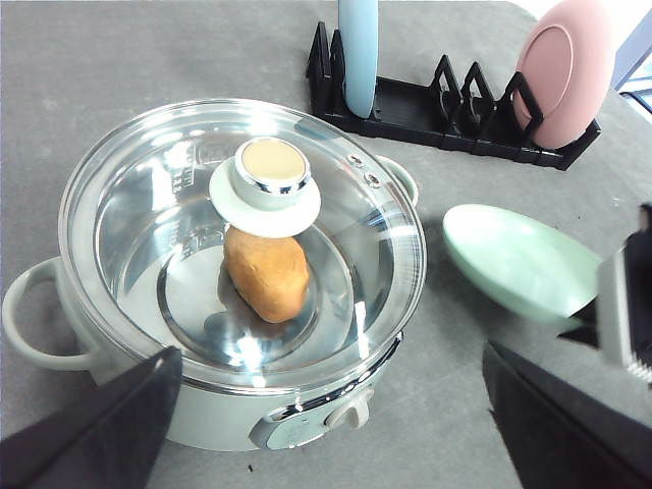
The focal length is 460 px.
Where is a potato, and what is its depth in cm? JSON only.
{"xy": [266, 267], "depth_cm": 34.0}
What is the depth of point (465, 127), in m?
0.678
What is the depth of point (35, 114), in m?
0.500
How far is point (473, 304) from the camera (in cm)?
51.9
